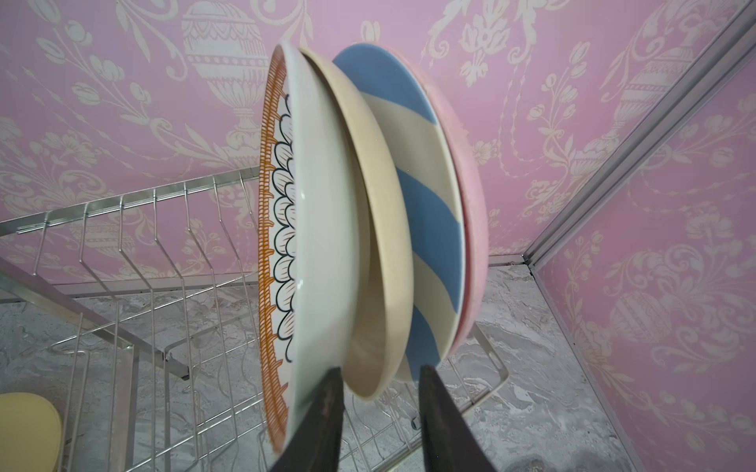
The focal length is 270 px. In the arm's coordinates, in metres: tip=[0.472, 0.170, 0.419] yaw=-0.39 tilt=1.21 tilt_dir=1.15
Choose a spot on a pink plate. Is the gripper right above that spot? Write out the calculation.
Pink plate: pixel (468, 177)
Spot straight below the gripper: (373, 392)
Error right in the image ≈ 0.033 m
Error up in the image ≈ 0.058 m
Image right, in the arm's axes = (cos(yaw), sin(yaw)) = (cos(-0.39), sin(-0.39)) = (0.925, -0.380)
Image up, in the arm's axes = (-sin(yaw), cos(yaw)) = (0.380, 0.925)
Move = error right * image right + error up * image up = 0.033 * (0.925, -0.380) + 0.058 * (0.380, 0.925) = (0.053, 0.041) m
New position = tip + move = (0.472, 0.170) + (0.053, 0.041) = (0.525, 0.211) m
Distance to move = sqrt(0.053^2 + 0.041^2) = 0.067 m
Lined up (within 0.02 m)? 0.067 >= 0.02, so no
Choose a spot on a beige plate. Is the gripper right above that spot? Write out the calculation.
Beige plate: pixel (384, 312)
Spot straight below the gripper: (373, 392)
Error right in the image ≈ 0.002 m
Error up in the image ≈ 0.019 m
Image right, in the arm's axes = (cos(yaw), sin(yaw)) = (cos(-0.39), sin(-0.39)) = (0.925, -0.380)
Image up, in the arm's axes = (-sin(yaw), cos(yaw)) = (0.380, 0.925)
Move = error right * image right + error up * image up = 0.002 * (0.925, -0.380) + 0.019 * (0.380, 0.925) = (0.009, 0.017) m
New position = tip + move = (0.472, 0.170) + (0.009, 0.017) = (0.481, 0.187) m
Distance to move = sqrt(0.009^2 + 0.017^2) = 0.019 m
Lined up (within 0.02 m)? 0.019 < 0.02, so yes
